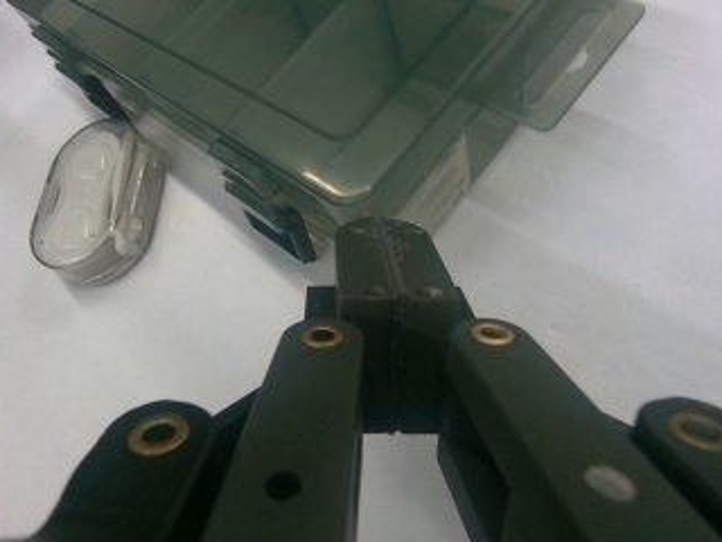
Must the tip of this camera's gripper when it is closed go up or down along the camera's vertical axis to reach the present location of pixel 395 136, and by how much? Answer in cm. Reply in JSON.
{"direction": "up", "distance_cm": 3.7}

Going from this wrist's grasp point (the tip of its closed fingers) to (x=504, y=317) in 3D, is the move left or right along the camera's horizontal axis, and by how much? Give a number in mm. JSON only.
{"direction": "right", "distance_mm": 34}

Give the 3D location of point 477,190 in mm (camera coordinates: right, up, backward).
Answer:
(36, 25, -153)

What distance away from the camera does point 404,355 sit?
0.267ft

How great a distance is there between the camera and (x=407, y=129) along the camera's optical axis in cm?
11.1

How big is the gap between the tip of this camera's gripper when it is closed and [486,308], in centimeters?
3.9

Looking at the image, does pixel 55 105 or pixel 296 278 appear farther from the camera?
pixel 55 105

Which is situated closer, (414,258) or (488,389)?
(488,389)

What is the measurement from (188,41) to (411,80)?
8.4 centimetres

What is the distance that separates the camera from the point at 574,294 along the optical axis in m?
0.13

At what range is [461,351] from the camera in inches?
2.85

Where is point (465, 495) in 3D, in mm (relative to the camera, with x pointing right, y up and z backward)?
(15, -33, -72)

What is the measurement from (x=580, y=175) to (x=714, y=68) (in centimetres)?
5.1

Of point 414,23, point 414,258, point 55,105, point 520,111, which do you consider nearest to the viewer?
point 414,258

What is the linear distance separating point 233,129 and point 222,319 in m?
0.06

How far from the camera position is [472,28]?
0.393 feet

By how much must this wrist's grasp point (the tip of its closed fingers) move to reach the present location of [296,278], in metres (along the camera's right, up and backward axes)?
(-0.025, 0.004, -0.043)

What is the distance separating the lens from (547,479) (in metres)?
0.05

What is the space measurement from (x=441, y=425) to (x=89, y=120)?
21.7 cm

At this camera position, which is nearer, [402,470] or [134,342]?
[402,470]

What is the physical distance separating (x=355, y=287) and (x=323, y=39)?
0.09 m

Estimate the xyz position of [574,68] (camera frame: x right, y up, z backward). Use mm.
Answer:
(51, 48, -119)

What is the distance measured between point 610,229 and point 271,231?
0.10m

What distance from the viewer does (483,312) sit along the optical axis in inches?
5.38

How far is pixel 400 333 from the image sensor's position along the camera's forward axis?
0.266 feet

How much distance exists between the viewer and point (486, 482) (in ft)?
0.22

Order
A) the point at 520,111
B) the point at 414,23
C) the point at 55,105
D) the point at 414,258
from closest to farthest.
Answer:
the point at 414,258 → the point at 520,111 → the point at 414,23 → the point at 55,105
